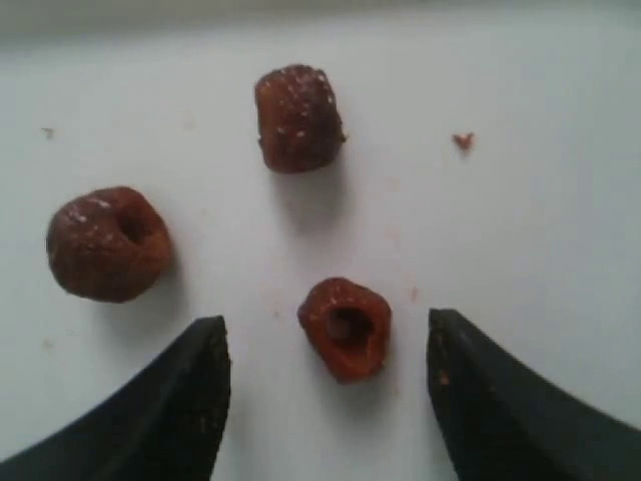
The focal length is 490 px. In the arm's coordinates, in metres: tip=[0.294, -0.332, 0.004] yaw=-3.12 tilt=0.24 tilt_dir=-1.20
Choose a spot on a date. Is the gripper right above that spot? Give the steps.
Date: pixel (348, 327)
Spot straight below the gripper: (326, 344)
Error right in the picture ≈ 0.005 m
Error up in the picture ≈ 0.002 m
Picture right, in the arm's axes = (cos(yaw), sin(yaw)) = (cos(-3.12), sin(-3.12)) = (-1.000, -0.022)
Picture up, in the arm's axes = (-sin(yaw), cos(yaw)) = (0.022, -1.000)
Move = error right × picture right + error up × picture up = 0.005 × (-1.000, -0.022) + 0.002 × (0.022, -1.000) = (-0.005, -0.002) m
New position = tip + move = (0.294, -0.332) + (-0.005, -0.002) = (0.289, -0.334) m
Length of the move = √((-0.005)² + (-0.002)²) = 0.005 m
Lined up (within 0.02 m)? 0.005 < 0.02, so yes
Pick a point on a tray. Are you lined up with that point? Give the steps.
Tray: pixel (521, 221)
Spot straight below the gripper: (326, 344)
Error right in the picture ≈ 0.049 m
Error up in the picture ≈ 0.030 m
Picture right, in the arm's axes = (cos(yaw), sin(yaw)) = (cos(-3.12), sin(-3.12)) = (-1.000, -0.022)
Picture up, in the arm's axes = (-sin(yaw), cos(yaw)) = (0.022, -1.000)
Move = error right × picture right + error up × picture up = 0.049 × (-1.000, -0.022) + 0.030 × (0.022, -1.000) = (-0.048, -0.031) m
New position = tip + move = (0.294, -0.332) + (-0.048, -0.031) = (0.246, -0.363) m
Length of the move = √((-0.048)² + (-0.031)²) = 0.057 m
Lined up (within 0.02 m)? 0.057 ≥ 0.02, so no
